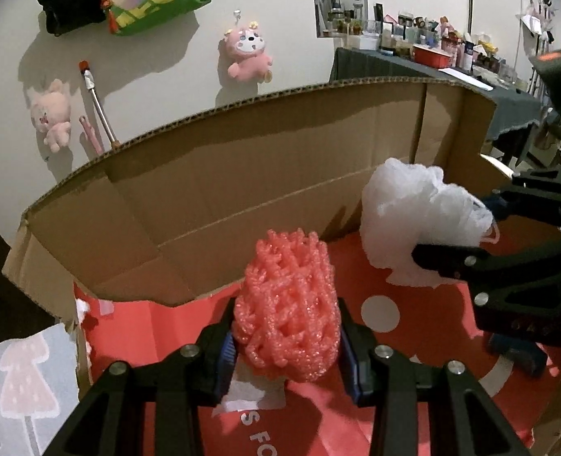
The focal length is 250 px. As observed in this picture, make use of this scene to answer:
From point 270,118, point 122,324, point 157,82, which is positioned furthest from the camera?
point 157,82

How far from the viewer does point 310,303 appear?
8.3 cm

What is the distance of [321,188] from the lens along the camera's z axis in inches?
6.77

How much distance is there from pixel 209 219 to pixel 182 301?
85mm

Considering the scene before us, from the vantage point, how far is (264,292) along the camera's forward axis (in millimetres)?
87

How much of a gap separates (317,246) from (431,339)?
0.126 metres

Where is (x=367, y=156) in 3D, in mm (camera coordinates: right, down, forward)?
(63, -52, 169)

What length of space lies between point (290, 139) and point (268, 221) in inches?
2.41

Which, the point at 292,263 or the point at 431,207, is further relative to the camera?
the point at 431,207

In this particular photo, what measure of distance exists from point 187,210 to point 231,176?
33 mm

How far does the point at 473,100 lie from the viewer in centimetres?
15.2

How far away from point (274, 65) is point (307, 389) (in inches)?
41.93

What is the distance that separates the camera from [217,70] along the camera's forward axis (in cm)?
80.0

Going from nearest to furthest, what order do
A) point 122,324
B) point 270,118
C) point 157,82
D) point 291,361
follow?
point 291,361 < point 270,118 < point 122,324 < point 157,82

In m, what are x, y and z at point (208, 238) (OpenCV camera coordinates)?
(-0.048, 0.007, 0.160)

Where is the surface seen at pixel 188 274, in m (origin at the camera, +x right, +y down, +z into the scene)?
(-0.068, 0.033, 0.173)

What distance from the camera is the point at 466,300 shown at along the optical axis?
16.5 cm

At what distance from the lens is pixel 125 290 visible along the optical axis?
6.04 inches

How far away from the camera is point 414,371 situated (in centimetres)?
6.2

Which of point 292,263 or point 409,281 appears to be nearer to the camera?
point 292,263

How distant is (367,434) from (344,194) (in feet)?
0.567

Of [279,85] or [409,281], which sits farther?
[279,85]

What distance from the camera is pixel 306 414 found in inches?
5.03
